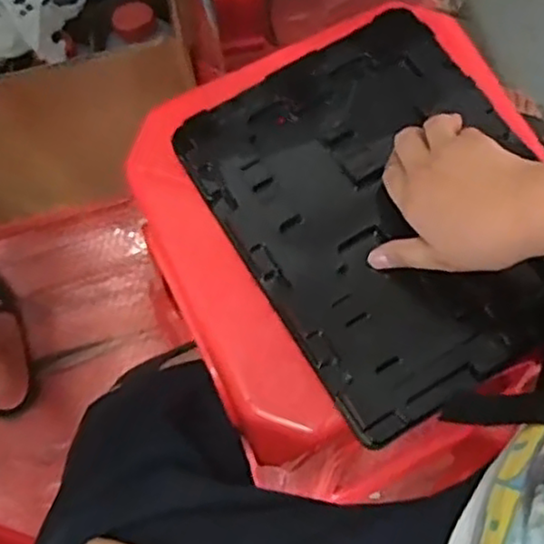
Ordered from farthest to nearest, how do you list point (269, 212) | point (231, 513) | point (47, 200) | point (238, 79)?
1. point (47, 200)
2. point (238, 79)
3. point (269, 212)
4. point (231, 513)

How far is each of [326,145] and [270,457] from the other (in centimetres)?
24.2

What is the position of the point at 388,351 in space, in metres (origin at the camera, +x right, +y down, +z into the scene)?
(0.079, 0.054, 0.476)

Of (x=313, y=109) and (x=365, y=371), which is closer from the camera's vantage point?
(x=365, y=371)

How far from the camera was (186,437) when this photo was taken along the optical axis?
540mm

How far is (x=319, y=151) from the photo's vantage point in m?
0.538

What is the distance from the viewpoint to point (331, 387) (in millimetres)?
478

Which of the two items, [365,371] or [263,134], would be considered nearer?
[365,371]

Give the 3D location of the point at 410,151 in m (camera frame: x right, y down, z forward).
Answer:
(0.095, -0.082, 0.483)

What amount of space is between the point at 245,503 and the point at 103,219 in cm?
66.7

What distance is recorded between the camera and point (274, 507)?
480 millimetres

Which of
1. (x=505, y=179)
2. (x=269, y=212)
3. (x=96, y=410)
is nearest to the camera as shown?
(x=505, y=179)

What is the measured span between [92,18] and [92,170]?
0.623 ft

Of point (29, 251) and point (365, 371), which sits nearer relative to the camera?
point (365, 371)

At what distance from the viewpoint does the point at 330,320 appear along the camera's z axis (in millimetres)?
483

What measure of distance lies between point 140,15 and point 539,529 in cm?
72.9

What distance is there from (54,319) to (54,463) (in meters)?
0.206

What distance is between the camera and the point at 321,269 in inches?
19.69

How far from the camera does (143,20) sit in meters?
0.827

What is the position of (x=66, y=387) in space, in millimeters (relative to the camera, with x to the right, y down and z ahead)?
(-294, 166, 993)

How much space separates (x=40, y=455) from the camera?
0.967 metres

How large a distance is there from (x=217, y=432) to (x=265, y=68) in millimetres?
304

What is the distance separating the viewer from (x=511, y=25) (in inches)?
46.25
